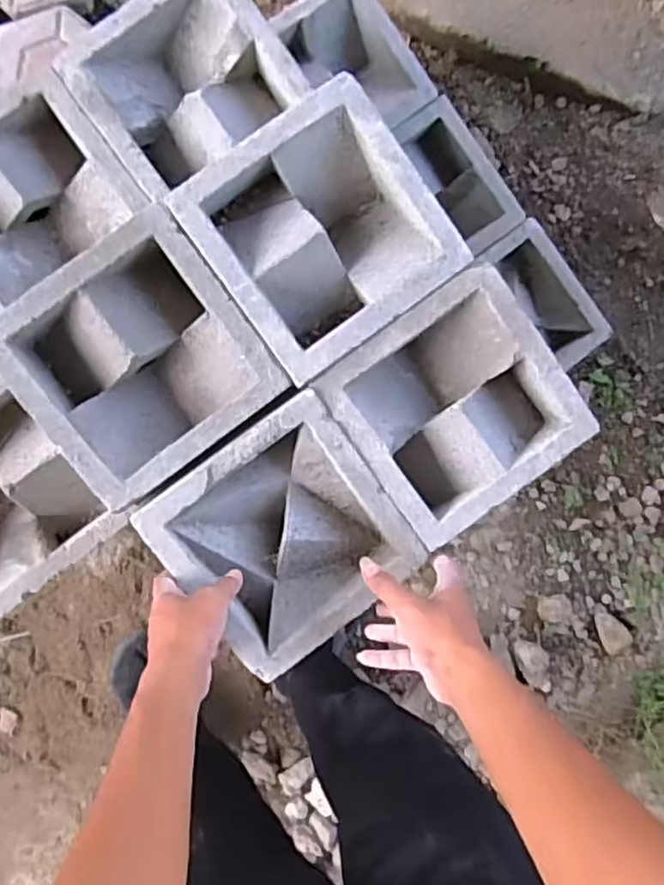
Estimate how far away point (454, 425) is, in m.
0.618
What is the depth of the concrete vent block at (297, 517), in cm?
64.4
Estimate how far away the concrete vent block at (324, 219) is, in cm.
63.0
